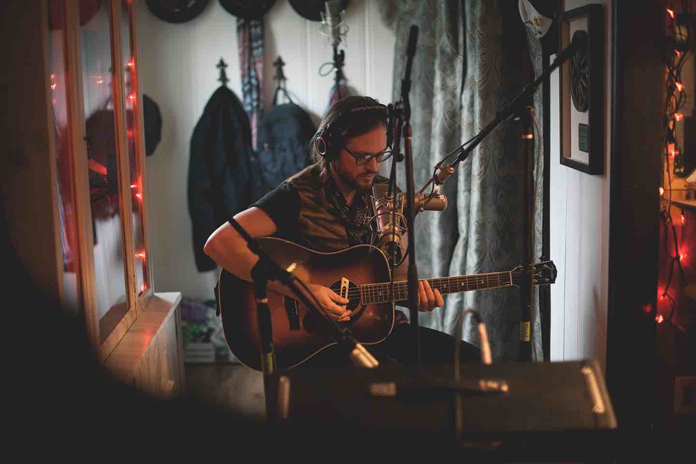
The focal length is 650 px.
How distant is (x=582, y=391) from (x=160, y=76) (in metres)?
3.33

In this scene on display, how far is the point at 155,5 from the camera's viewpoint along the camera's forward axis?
12.0 ft

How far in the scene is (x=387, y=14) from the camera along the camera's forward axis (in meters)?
3.61

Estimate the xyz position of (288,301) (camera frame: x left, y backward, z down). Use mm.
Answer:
(196, -2129, 230)

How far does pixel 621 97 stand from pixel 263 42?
2.43 meters

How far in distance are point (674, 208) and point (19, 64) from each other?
2245 mm

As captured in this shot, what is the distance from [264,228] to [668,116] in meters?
1.52

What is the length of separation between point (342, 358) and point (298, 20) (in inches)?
90.1

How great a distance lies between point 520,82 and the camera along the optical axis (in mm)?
2900

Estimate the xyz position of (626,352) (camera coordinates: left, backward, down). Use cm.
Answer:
(-80, -187, 35)

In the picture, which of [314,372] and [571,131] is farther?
[571,131]

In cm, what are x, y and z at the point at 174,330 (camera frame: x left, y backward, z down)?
(70, -262, 40)

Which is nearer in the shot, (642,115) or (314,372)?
(314,372)

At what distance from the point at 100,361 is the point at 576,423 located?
4.32 feet

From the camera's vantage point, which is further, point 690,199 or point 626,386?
point 690,199

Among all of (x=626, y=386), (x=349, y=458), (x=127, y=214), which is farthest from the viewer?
(x=127, y=214)

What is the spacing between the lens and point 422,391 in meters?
1.09

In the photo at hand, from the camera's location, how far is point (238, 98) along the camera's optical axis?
3752 millimetres

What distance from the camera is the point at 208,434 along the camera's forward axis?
0.93 m

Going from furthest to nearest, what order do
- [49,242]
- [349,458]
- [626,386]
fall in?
1. [626,386]
2. [49,242]
3. [349,458]

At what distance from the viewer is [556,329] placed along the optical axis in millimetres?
2496

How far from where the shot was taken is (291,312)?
2.13 metres

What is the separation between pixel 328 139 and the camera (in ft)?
6.70
